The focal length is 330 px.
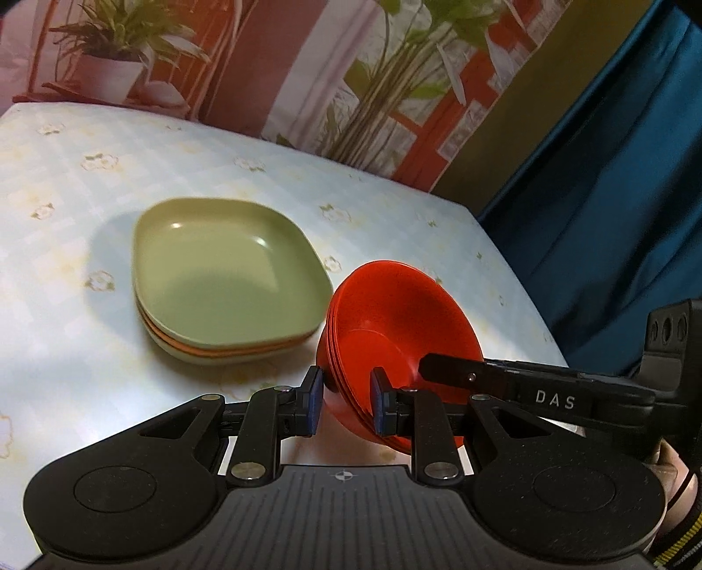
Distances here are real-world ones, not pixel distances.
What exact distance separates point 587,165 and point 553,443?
64.5 cm

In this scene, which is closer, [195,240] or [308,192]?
[195,240]

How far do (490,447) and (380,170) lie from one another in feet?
1.976

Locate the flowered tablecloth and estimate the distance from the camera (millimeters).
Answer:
(88, 167), 233 millimeters

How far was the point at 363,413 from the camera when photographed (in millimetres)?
129

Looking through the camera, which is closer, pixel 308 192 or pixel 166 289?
pixel 166 289

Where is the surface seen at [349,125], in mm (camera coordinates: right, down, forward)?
(4, -301, 519)

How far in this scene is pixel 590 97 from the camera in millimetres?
490

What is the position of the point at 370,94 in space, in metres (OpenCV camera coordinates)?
(0.039, -0.344, 0.478)

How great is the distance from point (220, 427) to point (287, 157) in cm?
42.5

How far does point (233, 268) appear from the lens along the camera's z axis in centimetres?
24.4

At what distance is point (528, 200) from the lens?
0.636 metres

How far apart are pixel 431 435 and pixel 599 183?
581 mm

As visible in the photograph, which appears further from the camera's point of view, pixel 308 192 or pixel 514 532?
pixel 308 192

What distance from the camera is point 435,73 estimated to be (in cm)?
45.0

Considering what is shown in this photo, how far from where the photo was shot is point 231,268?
0.242 m

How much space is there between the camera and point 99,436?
12.5 centimetres

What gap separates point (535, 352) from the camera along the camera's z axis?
405 millimetres
